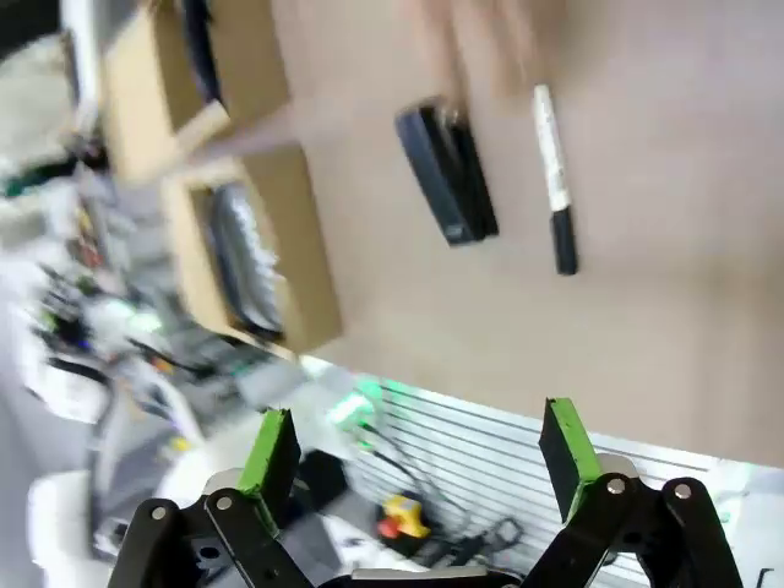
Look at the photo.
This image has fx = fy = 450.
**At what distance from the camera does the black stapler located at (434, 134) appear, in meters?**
0.310

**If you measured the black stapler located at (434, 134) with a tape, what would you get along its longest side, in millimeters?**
113

